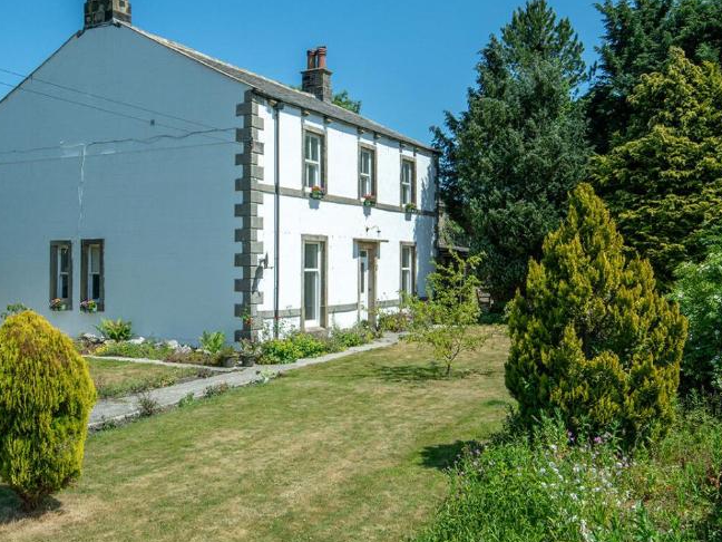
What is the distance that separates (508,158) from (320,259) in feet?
29.8

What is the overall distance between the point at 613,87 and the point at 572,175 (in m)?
4.86

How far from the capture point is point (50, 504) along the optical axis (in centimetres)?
714

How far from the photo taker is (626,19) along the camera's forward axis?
2736cm

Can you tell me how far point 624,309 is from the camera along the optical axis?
8.14m

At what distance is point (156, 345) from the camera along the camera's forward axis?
1800 cm

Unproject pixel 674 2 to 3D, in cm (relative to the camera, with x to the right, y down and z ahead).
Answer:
(1175, -1010, 2700)

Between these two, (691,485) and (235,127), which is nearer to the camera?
(691,485)

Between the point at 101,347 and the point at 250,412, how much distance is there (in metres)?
7.86

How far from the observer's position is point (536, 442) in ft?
24.7

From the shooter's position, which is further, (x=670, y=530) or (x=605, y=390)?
(x=605, y=390)

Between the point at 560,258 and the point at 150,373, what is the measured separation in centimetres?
985

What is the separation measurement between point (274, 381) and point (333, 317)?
6512 mm

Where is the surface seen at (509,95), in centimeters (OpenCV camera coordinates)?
(550, -654, 2633)

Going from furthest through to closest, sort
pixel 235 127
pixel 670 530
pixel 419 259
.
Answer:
pixel 419 259, pixel 235 127, pixel 670 530

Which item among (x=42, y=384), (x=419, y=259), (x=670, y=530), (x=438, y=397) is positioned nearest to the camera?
(x=670, y=530)

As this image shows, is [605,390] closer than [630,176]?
Yes

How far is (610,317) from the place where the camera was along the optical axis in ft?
27.0

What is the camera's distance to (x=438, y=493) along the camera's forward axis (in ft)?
25.0

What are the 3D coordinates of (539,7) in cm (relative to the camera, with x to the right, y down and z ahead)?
(727, -1078, 2890)

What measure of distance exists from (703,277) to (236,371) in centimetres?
934

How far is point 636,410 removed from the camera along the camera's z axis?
26.1 feet

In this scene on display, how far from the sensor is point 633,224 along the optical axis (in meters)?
21.5
